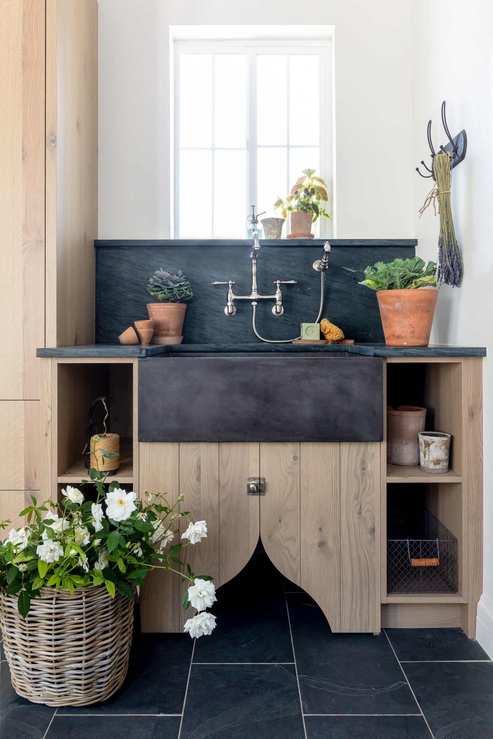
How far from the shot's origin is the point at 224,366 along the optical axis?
1481mm

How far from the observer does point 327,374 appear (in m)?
1.48

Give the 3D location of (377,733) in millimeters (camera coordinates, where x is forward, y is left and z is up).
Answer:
(1155, -297, -825)

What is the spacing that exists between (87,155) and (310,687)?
80.6 inches

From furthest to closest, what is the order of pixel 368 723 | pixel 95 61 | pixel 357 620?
pixel 95 61 > pixel 357 620 > pixel 368 723

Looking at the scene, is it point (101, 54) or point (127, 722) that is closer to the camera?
point (127, 722)

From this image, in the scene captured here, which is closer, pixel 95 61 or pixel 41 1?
pixel 41 1

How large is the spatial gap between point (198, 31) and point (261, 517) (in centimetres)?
218

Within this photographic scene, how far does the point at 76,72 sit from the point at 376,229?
4.49 feet

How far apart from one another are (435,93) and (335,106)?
1.59 ft

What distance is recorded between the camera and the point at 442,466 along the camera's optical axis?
160 cm

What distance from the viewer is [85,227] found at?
6.77 feet

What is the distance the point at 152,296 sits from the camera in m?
2.24

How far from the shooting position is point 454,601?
1.54 meters

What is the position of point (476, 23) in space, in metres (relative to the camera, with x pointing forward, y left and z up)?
(1.57, -0.71, 1.06)

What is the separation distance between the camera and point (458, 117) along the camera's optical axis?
5.66 feet

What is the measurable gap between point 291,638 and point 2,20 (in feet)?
7.11

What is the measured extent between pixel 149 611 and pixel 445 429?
3.64 ft

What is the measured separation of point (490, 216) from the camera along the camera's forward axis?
148 centimetres

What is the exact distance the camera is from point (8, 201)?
167 cm

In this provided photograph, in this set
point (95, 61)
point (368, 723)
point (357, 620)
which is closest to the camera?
point (368, 723)

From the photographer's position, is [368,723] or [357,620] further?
[357,620]

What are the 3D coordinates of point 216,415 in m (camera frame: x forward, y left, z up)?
(1.49, 0.09, -0.14)
